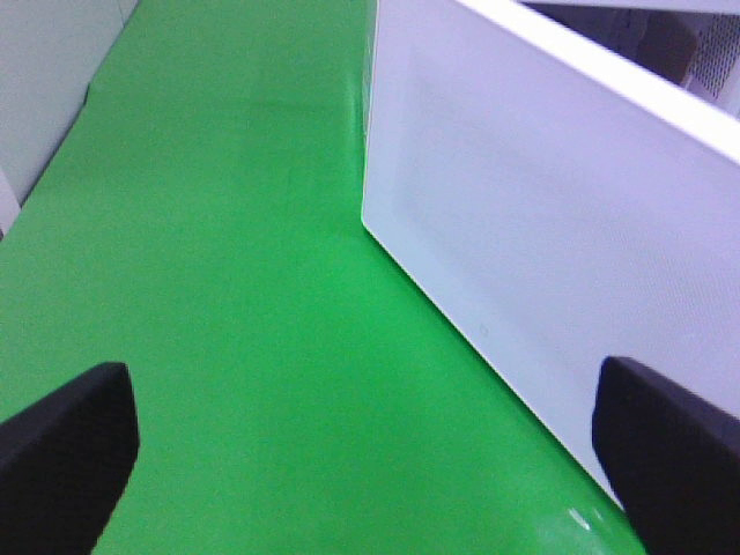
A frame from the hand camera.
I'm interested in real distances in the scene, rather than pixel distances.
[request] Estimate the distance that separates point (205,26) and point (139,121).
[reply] 251mm.
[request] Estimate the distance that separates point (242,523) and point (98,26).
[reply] 624mm.
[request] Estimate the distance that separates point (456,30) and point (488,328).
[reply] 218mm.
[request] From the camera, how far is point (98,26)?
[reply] 714mm.
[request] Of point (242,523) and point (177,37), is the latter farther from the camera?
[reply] Yes.
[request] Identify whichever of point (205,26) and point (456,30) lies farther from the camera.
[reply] Point (205,26).
